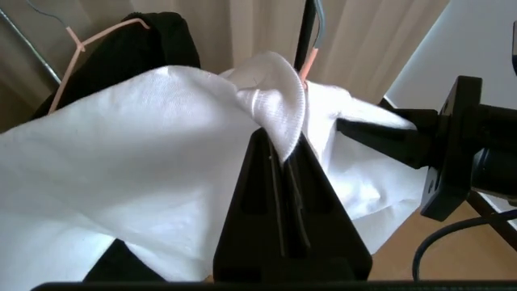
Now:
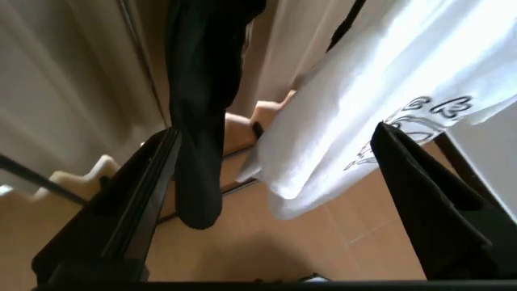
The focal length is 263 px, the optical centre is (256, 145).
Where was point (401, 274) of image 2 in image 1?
out of view
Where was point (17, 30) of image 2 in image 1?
out of view
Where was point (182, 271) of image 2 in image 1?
out of view
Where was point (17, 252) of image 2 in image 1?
out of view
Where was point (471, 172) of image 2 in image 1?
[487, 206]
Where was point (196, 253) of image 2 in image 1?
out of view
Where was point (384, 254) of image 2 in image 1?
out of view
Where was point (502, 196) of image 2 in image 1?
out of view
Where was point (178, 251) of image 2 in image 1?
out of view
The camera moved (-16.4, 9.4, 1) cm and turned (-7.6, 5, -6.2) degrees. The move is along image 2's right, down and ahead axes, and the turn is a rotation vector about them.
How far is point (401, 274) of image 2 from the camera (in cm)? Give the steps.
In image 1: out of view, so can't triangulate
Depth by eye ≈ 118.2 cm
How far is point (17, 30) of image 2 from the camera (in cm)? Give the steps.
In image 1: out of view, so can't triangulate
Depth by eye ≈ 52.7 cm
